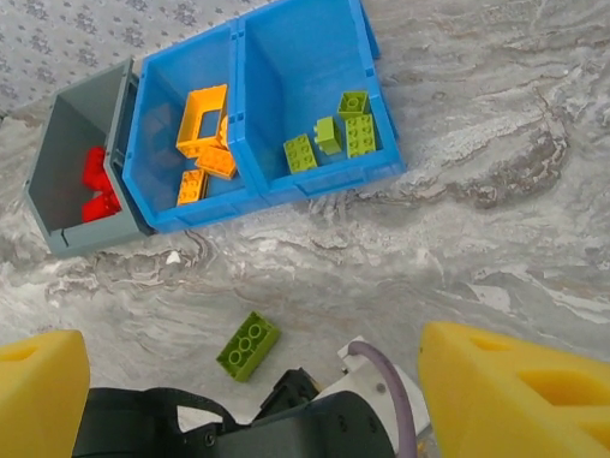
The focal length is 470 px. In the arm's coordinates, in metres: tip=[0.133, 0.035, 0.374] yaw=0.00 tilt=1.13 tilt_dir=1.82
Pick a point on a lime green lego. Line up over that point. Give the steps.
Lime green lego: pixel (246, 350)
Spot straight below the gripper: below the image
Offset right in the image ≈ -0.181 m
Offset up in the image ≈ 0.103 m
Image right, in the arm's axes = (cos(yaw), sin(yaw)) = (cos(0.00), sin(0.00)) = (1.000, 0.000)
Image up, in the arm's axes = (-sin(yaw), cos(yaw)) = (0.000, 1.000)
Move = offset right × image right + offset up × image up = -0.181 × (1.000, 0.000) + 0.103 × (0.000, 1.000) = (-0.181, 0.103) m
New position = tip + move = (0.133, 0.035) + (-0.181, 0.103) = (-0.048, 0.138) m
Length of the move = √((-0.181)² + 0.103²) = 0.208 m
Lined up already (within 0.02 m)? 0.208 ≥ 0.02, so no
